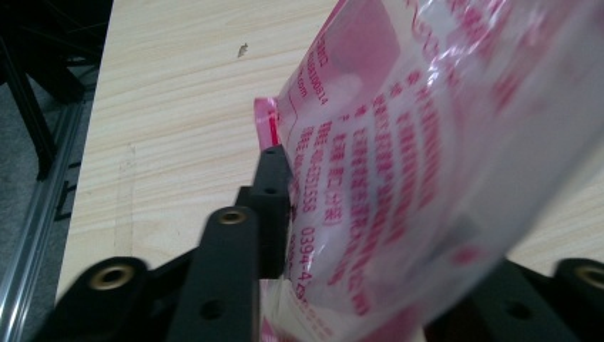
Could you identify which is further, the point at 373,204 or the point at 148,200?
the point at 148,200

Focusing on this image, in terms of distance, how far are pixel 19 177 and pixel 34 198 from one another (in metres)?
0.120

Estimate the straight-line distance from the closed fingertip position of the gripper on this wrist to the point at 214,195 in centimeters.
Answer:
7.6

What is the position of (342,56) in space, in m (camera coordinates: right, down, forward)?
(0.012, -0.035, 0.095)

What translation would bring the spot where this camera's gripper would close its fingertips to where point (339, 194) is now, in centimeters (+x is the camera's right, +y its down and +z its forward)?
(0.0, -0.1, -3.4)

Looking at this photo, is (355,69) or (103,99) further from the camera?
(103,99)

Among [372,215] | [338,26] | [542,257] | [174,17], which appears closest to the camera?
[372,215]

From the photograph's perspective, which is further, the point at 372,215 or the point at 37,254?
the point at 37,254

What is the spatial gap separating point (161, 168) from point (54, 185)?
998 millimetres

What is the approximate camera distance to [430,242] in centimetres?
6.2

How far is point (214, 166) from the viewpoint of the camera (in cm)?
17.5

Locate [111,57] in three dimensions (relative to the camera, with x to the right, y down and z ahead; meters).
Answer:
(-0.150, -0.089, 0.241)

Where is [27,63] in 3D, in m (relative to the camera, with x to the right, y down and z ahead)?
(-0.863, -0.340, 0.967)

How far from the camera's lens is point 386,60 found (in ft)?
0.267

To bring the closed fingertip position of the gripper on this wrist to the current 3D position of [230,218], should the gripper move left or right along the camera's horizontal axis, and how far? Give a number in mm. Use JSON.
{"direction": "left", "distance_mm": 28}

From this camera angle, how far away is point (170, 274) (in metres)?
0.067

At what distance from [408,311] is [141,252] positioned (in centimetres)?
13.6

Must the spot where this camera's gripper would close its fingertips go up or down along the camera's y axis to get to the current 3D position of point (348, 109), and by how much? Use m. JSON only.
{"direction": "up", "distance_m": 0.025}

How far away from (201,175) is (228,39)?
0.400 feet

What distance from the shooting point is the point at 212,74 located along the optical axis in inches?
8.52

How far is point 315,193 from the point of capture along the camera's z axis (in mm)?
85

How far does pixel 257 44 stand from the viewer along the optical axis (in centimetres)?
22.8

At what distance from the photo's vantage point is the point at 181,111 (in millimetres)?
200

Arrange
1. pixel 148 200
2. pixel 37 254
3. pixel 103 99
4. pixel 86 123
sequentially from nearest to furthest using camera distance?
pixel 148 200 < pixel 103 99 < pixel 37 254 < pixel 86 123

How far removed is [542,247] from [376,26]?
120 millimetres

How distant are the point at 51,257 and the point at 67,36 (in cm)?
74.7

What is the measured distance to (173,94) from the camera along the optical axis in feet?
0.689
